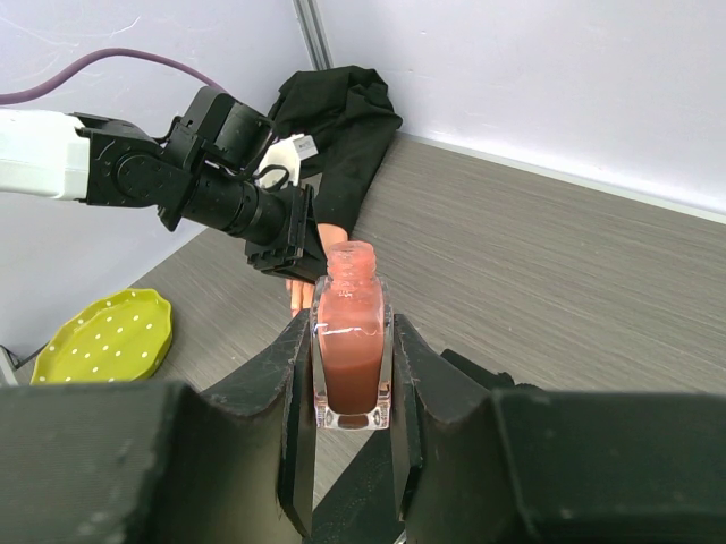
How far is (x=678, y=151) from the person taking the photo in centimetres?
54.3

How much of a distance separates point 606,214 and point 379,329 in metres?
0.57

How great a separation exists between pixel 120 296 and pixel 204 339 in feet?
0.57

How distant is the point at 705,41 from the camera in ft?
1.50

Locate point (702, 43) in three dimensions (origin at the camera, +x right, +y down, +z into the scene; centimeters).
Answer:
(35.3, -23.8, 46.0)

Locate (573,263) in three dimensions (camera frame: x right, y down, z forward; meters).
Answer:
(0.251, -0.010, 0.532)

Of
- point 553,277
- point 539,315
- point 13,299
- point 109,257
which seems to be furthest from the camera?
point 109,257

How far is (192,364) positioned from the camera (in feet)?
1.83

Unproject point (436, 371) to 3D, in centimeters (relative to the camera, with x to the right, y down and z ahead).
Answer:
(1.5, 2.1, 9.4)

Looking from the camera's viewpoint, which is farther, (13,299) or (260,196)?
(13,299)

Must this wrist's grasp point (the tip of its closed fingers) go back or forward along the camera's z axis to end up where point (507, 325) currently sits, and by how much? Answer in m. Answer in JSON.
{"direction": "forward", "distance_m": 0.344}

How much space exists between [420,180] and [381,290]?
0.62 meters

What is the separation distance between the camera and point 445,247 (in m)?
0.60

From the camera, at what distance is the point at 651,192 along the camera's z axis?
591 millimetres

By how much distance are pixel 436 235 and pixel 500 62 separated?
0.873 ft

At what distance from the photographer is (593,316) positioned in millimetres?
476

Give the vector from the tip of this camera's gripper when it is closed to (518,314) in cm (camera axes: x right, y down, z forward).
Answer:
(17.7, 3.1, 35.1)

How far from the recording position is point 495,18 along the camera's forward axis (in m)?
0.59

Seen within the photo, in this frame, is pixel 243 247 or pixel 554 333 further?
pixel 243 247

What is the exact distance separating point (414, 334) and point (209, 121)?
0.33 metres

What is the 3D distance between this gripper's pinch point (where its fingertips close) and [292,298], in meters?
0.43

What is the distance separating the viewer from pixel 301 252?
461 millimetres

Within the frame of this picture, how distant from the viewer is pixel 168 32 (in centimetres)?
66.7

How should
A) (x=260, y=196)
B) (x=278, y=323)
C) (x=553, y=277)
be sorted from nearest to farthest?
(x=260, y=196) → (x=553, y=277) → (x=278, y=323)

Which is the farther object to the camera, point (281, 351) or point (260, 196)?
point (260, 196)

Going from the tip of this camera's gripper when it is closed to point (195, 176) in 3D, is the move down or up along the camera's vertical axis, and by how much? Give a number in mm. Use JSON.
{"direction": "up", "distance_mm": 101}

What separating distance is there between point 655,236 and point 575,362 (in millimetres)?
210
